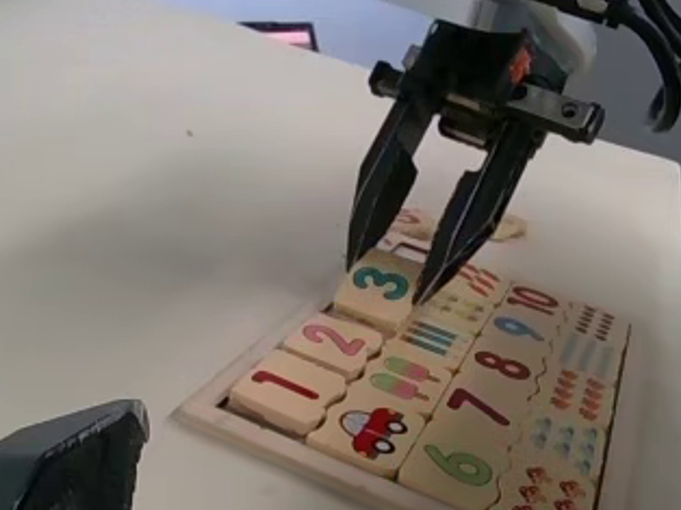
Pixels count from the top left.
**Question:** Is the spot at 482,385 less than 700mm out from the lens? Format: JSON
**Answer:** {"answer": true}

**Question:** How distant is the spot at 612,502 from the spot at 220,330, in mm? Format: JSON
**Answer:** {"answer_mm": 140}

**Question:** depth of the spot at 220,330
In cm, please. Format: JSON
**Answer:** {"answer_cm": 29.4}

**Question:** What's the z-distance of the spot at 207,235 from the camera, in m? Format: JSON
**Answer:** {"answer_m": 0.367}

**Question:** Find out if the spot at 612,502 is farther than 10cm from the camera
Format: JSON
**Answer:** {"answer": true}

